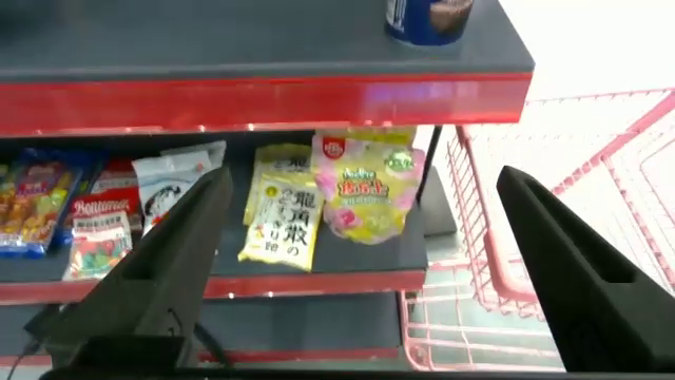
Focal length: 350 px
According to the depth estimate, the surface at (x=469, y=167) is 49.8 cm from the camera.
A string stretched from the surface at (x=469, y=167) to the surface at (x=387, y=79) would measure 28.9 cm.
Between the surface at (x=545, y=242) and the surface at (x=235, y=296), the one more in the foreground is the surface at (x=545, y=242).
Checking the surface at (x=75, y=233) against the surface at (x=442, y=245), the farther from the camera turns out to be the surface at (x=442, y=245).
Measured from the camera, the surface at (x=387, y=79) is 25.8 cm away.
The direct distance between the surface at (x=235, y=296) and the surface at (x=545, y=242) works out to 61.9 cm.
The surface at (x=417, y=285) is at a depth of 62.8 cm.
